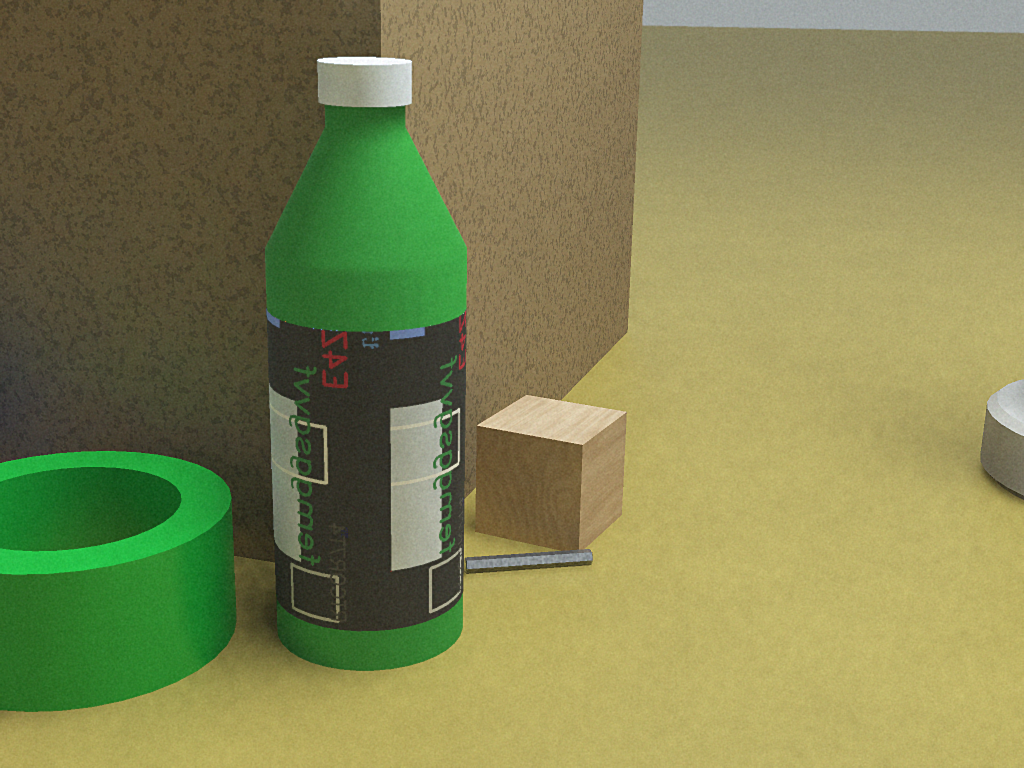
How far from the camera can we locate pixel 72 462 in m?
0.517

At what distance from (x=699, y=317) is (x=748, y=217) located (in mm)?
398

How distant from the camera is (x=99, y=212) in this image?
0.529 meters

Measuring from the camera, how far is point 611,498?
1.929ft

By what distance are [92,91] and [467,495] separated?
0.235 meters

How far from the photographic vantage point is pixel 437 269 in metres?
0.437

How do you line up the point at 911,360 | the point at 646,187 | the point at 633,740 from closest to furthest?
1. the point at 633,740
2. the point at 911,360
3. the point at 646,187

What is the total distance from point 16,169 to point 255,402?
0.429 feet

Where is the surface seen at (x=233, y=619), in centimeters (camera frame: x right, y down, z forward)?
(-9.9, 8.4, 49.0)

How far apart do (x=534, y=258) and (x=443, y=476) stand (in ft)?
0.784

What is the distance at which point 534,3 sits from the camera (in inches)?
24.91

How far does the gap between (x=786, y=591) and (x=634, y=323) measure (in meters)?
0.405

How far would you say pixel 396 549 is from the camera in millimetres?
457

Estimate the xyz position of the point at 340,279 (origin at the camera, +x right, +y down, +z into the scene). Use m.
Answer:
(-0.053, -0.032, 0.428)

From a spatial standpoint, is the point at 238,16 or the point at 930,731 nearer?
the point at 930,731

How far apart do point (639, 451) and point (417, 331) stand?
0.266 m

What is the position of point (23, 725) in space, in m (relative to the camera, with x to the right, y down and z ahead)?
(-0.153, 0.107, 0.431)

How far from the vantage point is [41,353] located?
21.91 inches

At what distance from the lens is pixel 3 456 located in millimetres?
578

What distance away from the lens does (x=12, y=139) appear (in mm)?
532

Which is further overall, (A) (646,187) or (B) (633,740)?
(A) (646,187)

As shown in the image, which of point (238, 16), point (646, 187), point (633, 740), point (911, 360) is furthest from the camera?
point (646, 187)
